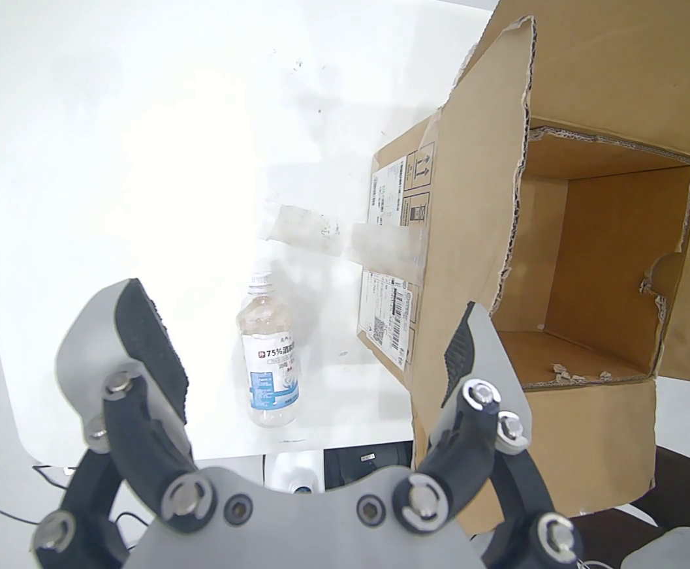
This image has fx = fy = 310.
Tell me the distance from the viewpoint to the spot at <446, 165>. 21.5 centimeters
I'd like to know which is nearer the camera: the spot at <240, 137> or the spot at <314, 332>. the spot at <240, 137>
Please tell me the depth of the spot at <376, 417> as seen from the camera. 46.4 centimeters
The spot at <314, 332> and the spot at <446, 165>: distance? 26.9 centimeters
